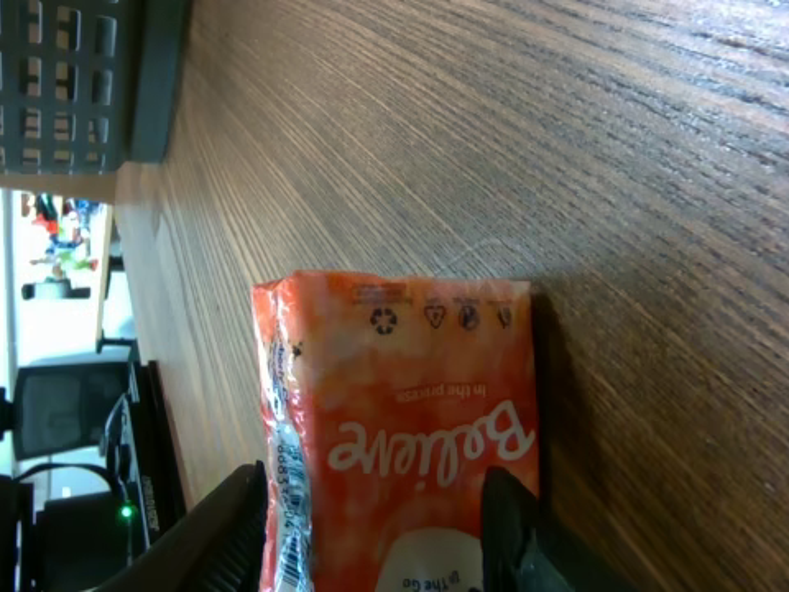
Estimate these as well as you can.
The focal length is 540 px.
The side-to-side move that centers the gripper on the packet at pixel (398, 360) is 4mm to the right.
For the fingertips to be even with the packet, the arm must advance 5mm.
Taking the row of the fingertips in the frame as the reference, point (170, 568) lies below it.
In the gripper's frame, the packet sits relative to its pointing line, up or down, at 24mm up.
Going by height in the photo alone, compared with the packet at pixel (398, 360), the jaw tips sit lower.
